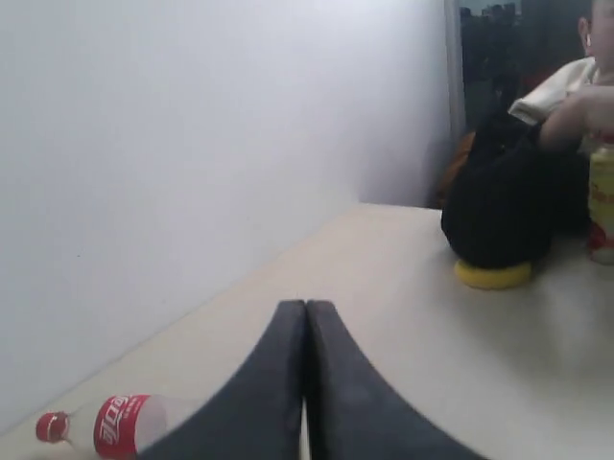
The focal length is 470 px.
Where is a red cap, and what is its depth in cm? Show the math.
Pixel: (52, 425)
Edges: (35, 427), (66, 427)
Span in pixels = 66 − 35 = 31 px
Physical span ≈ 3.1 cm
Depth = focal length × physical span / span in pixels = 470 × 3.1 / 31 = 47.0 cm
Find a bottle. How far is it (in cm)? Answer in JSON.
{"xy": [113, 428], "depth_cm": 46.2}
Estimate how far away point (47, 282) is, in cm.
58.4
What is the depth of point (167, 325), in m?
0.731
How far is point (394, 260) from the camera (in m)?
0.821
